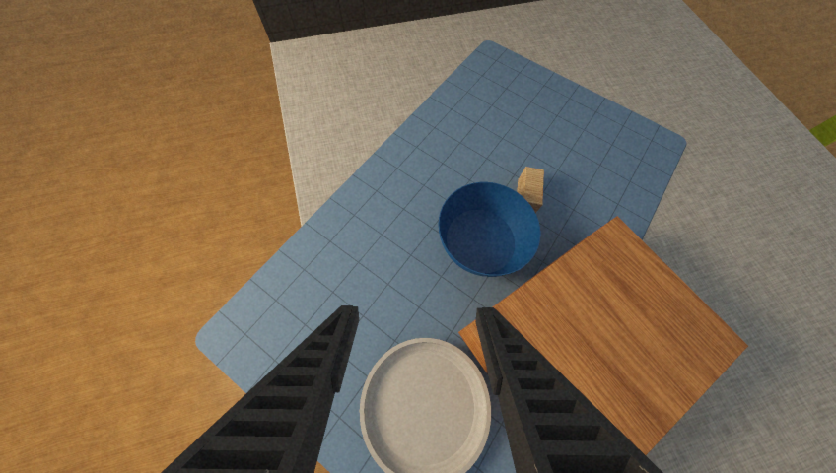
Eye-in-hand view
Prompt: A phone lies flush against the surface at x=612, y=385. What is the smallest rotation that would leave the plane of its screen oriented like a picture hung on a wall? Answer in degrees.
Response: 90 degrees

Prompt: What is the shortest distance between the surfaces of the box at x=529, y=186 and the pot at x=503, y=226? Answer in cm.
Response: 1.1 centimetres

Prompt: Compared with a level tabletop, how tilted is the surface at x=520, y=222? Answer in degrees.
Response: 70 degrees

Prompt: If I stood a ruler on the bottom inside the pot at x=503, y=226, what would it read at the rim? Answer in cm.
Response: 4.8 centimetres

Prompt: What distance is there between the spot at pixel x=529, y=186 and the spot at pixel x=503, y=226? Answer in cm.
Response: 6.5 centimetres

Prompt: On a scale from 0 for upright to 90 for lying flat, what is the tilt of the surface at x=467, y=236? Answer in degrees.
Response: 90 degrees

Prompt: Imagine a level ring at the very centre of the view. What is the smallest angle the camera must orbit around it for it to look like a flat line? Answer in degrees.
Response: 67 degrees

